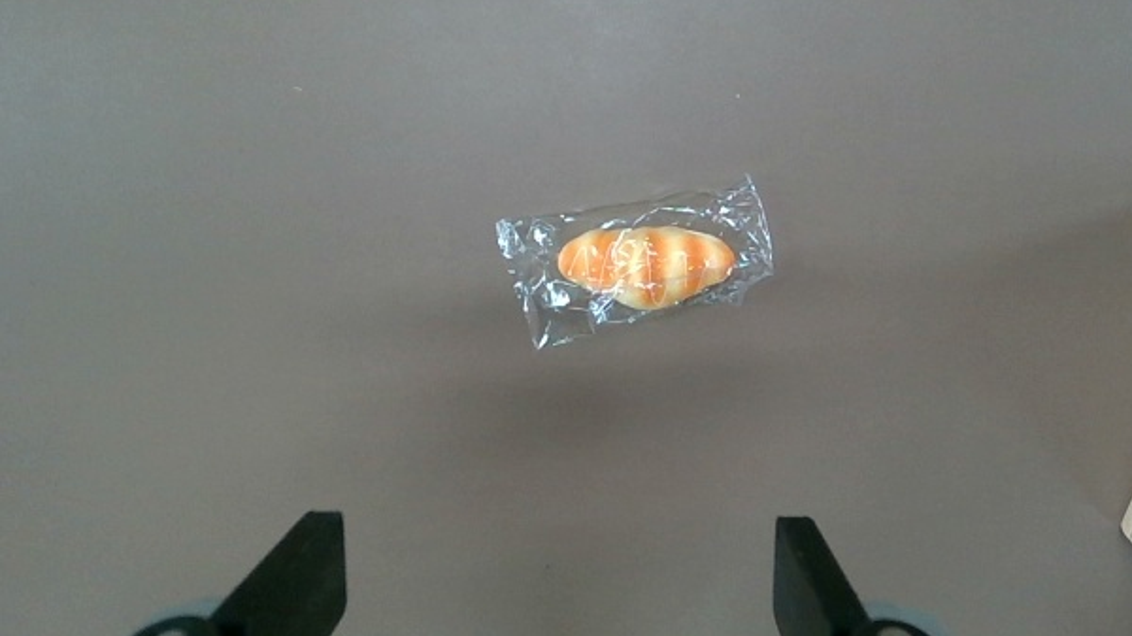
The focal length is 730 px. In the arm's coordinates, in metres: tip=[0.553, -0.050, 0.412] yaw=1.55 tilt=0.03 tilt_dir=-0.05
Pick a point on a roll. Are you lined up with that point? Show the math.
Roll: pixel (646, 267)
Where the gripper would land: (590, 221)
Offset right in the image ≈ 0.041 m
Offset up in the image ≈ -0.030 m
Image right, in the arm's axes = (cos(yaw), sin(yaw)) = (cos(1.55), sin(1.55)) = (0.021, 1.000)
Image up, in the arm's axes = (-sin(yaw), cos(yaw)) = (-1.000, 0.021)
Move = offset right × image right + offset up × image up = 0.041 × (0.021, 1.000) + (-0.030) × (-1.000, 0.021) = (0.031, 0.040) m
New position = tip + move = (0.553, -0.050) + (0.031, 0.040) = (0.584, -0.010) m
Distance to move = √(0.031² + 0.040²) = 0.051 m
Lined up (within 0.02 m)? 0.051 ≥ 0.02, so no
